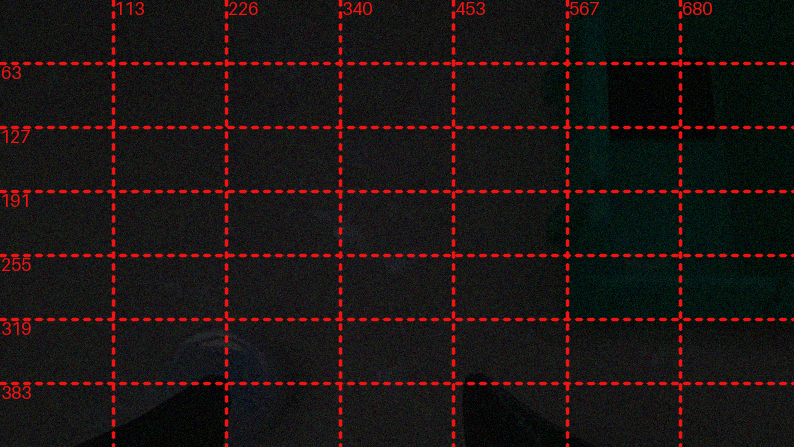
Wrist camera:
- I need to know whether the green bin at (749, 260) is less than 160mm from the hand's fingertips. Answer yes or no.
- no
